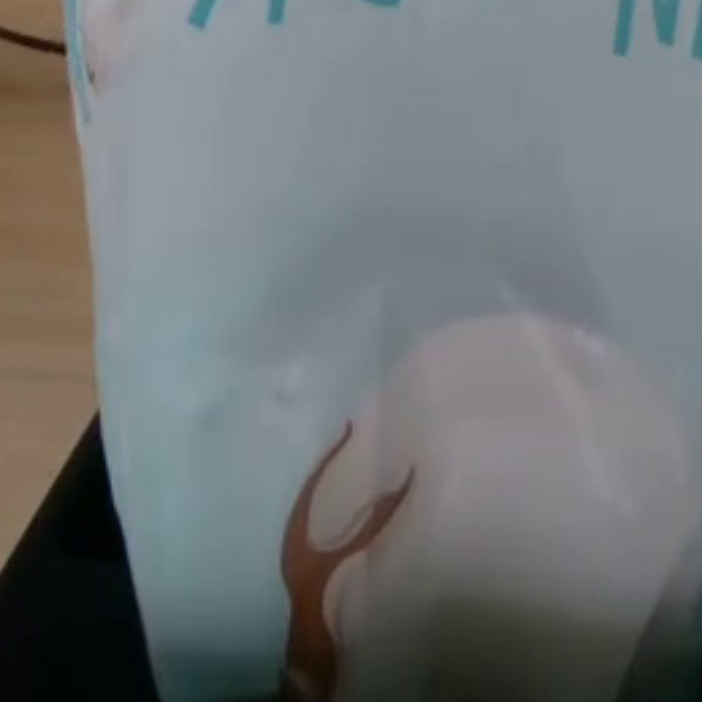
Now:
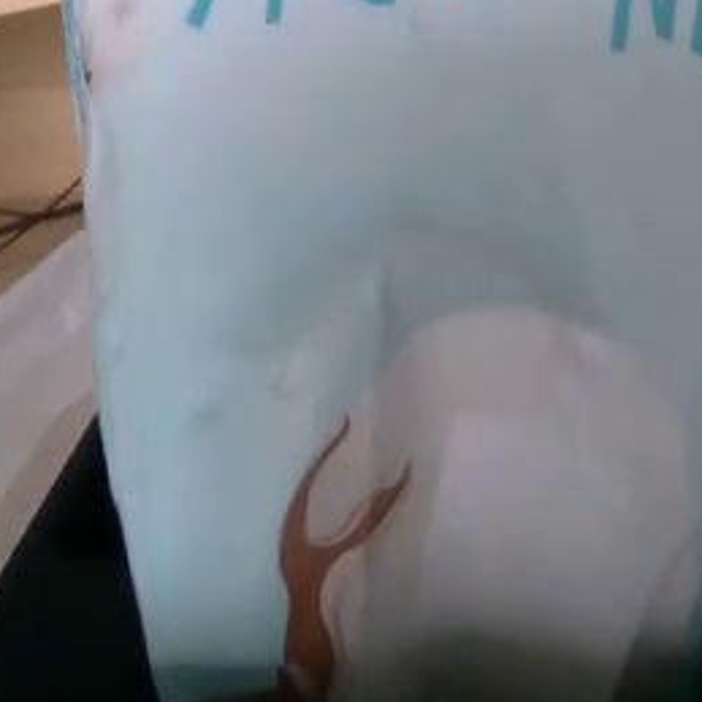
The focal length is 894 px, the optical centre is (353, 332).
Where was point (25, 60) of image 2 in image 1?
out of view
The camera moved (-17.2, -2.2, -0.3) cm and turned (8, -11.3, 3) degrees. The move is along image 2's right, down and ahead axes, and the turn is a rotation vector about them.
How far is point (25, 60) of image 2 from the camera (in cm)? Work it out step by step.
Same point in image 1: out of view, so can't triangulate
Depth by eye ≈ 57.8 cm
